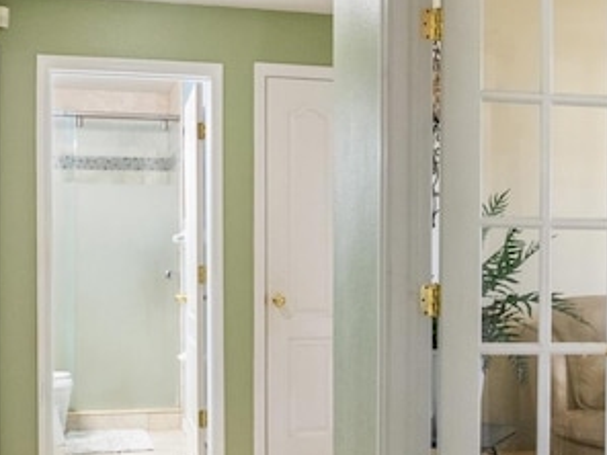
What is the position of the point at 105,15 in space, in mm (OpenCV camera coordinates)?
(-961, -1031, 4505)

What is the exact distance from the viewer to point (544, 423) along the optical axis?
253 cm

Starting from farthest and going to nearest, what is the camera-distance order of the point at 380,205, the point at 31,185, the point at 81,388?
the point at 81,388, the point at 31,185, the point at 380,205

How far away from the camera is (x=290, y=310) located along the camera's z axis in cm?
470

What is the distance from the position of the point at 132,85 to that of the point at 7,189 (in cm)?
203

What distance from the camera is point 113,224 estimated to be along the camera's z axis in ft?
20.8

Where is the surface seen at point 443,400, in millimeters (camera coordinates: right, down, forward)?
(379, 468, 2463)

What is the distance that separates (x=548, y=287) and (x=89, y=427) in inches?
171

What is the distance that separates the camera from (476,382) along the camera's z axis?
2.48 m

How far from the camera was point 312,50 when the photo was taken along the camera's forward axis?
15.6ft

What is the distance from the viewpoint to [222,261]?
4598 millimetres

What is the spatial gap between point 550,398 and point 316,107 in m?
2.53

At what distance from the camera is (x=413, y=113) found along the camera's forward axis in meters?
2.50

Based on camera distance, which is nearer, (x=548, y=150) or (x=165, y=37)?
(x=548, y=150)

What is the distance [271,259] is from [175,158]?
2045 millimetres

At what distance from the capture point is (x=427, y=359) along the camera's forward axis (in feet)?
8.14

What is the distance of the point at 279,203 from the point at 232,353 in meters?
0.79

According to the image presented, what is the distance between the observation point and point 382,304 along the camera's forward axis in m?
2.50

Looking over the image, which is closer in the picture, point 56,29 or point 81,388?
point 56,29

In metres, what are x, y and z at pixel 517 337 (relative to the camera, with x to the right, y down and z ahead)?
(0.59, 0.30, 2.53)

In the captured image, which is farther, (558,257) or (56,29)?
(56,29)

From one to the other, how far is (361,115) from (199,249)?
220cm

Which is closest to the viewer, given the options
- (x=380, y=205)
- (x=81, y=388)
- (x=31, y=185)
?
(x=380, y=205)
